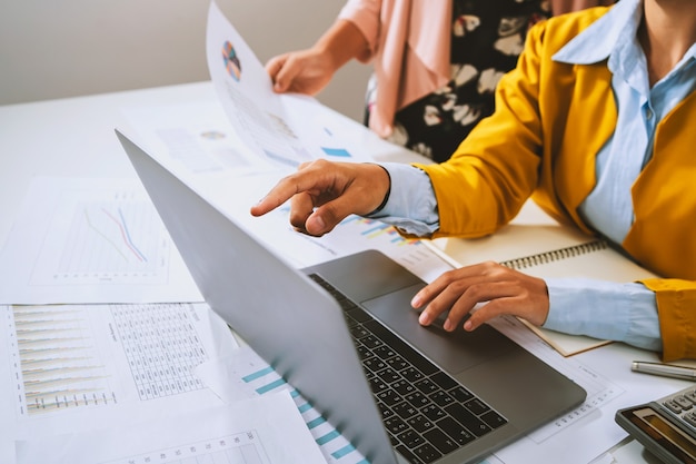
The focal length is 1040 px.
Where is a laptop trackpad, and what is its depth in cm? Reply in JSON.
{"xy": [435, 337], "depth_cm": 90.0}
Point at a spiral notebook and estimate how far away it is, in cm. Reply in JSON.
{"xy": [546, 259], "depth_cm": 105.0}
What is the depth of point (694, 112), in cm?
99.5
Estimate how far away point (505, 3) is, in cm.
131.0
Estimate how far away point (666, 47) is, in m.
1.037
